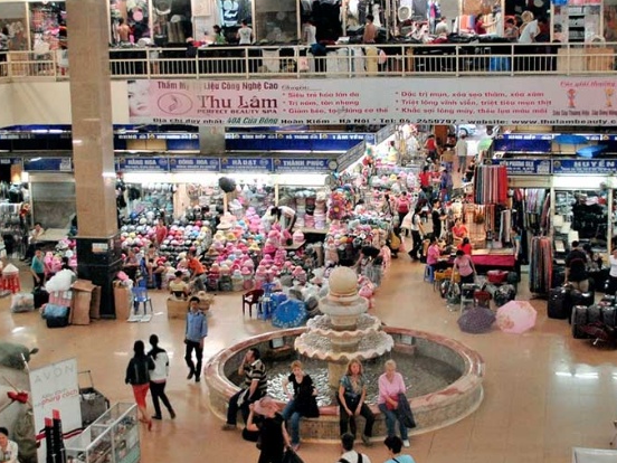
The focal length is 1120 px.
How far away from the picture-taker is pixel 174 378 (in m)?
16.5

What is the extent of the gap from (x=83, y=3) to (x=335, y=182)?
7224 mm

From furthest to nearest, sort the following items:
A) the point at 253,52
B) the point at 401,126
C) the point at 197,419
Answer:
the point at 401,126 → the point at 253,52 → the point at 197,419

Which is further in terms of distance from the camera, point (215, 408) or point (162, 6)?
point (162, 6)

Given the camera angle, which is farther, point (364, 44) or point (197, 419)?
point (364, 44)

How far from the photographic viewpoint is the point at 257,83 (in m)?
22.2

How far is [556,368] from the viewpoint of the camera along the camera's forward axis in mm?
16625

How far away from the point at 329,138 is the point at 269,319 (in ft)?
28.3

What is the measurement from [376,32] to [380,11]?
277 centimetres

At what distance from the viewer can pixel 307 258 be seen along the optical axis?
73.7 feet

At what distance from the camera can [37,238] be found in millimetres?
24457

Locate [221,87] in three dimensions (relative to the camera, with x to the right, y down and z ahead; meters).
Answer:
(-1.74, -2.88, 22.34)

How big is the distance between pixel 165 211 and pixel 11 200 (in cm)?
397

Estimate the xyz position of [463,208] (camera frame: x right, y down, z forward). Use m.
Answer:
(3.41, -0.50, 24.63)

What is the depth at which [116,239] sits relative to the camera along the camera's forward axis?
2033 centimetres

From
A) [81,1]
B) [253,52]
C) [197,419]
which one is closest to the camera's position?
[197,419]

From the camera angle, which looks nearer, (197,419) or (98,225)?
(197,419)

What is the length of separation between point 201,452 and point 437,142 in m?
23.6

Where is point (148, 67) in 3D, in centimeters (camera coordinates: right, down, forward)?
(-335, -342, 2321)

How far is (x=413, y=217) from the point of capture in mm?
25720

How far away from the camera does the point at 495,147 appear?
2788 cm

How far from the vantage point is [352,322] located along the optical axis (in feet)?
49.7

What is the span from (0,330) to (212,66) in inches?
306
